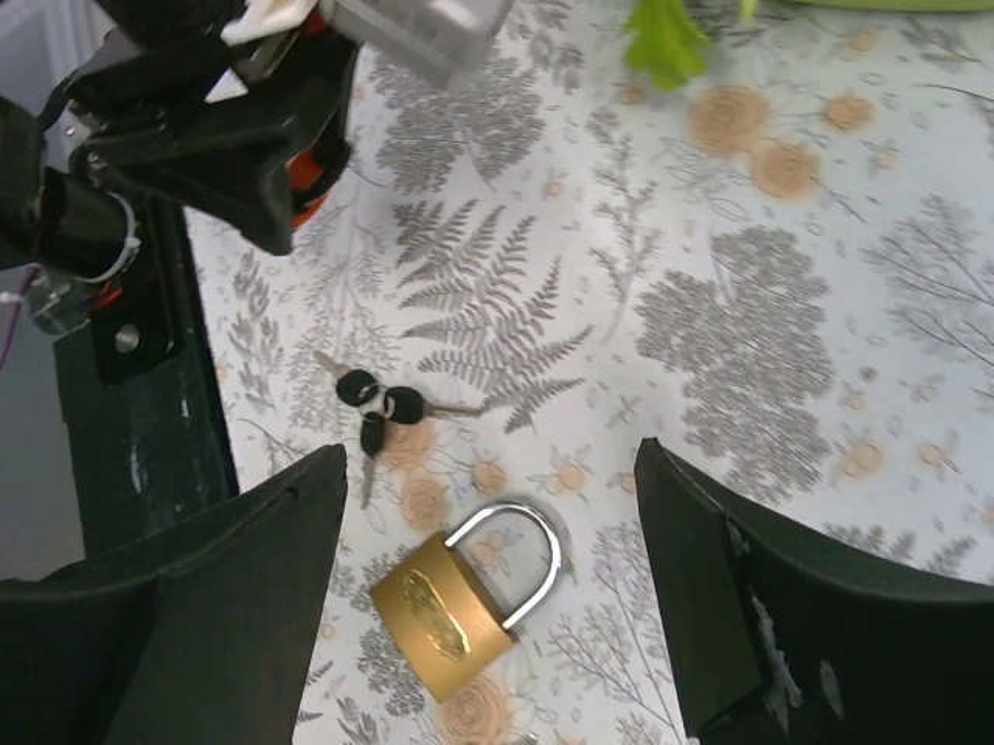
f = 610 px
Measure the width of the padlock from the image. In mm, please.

Roughly 62 mm.

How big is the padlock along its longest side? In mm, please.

Roughly 97 mm.

